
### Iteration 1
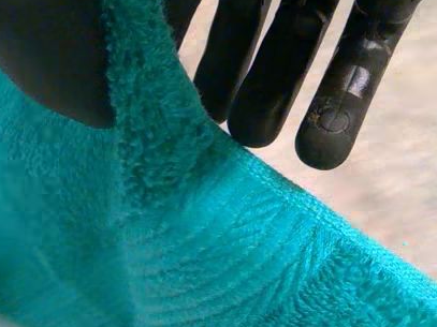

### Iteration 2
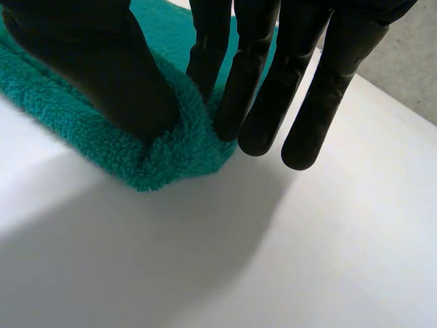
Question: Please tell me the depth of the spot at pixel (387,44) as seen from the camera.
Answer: 52.3 cm.

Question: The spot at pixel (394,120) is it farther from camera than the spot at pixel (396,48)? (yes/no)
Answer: No.

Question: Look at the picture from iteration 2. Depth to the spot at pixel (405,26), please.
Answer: 49.9 cm.

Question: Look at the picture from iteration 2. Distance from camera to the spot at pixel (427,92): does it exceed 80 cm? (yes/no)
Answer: No.

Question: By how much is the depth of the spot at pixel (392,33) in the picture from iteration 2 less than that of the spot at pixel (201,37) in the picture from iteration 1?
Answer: 22.2 cm.

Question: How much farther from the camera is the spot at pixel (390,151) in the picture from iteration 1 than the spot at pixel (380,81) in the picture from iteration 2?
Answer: 8.5 cm.

